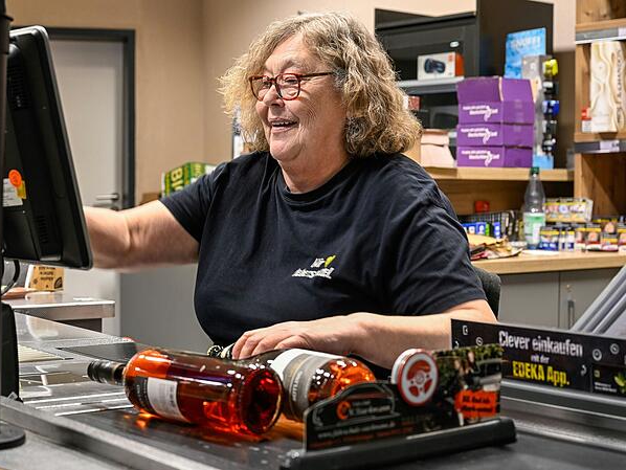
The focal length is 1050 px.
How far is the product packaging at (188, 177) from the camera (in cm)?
576.2
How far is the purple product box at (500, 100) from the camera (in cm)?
455.9
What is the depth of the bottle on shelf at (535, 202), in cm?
459.0
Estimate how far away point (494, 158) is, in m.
4.55
